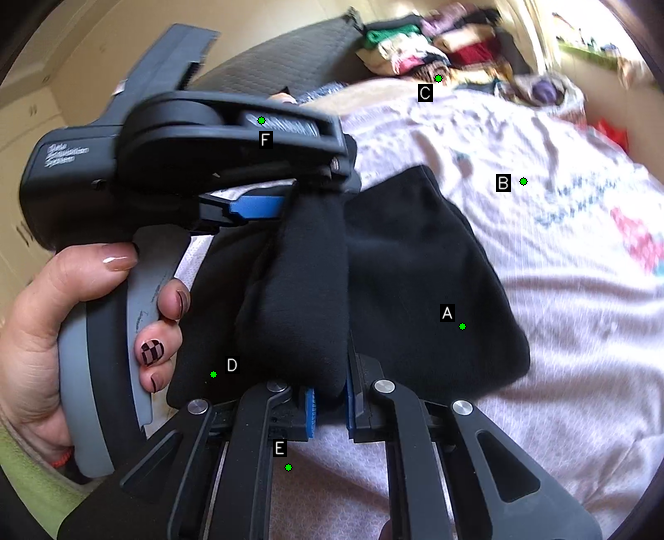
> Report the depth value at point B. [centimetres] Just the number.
20.1
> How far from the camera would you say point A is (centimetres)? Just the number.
11.1
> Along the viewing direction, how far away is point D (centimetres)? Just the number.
12.0
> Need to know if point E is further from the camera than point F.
Yes
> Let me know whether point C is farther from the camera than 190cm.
No
